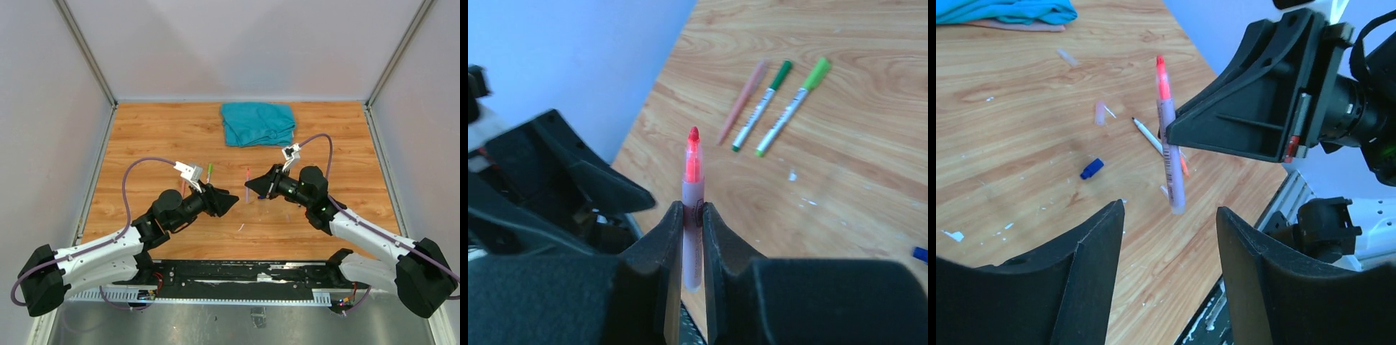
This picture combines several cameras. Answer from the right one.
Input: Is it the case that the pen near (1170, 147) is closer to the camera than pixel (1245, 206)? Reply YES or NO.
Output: YES
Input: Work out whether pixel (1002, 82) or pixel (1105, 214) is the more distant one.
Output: pixel (1002, 82)
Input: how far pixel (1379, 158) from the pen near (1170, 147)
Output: 200mm
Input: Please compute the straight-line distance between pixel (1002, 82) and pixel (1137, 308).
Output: 309mm
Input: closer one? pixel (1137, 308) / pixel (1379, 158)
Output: pixel (1379, 158)
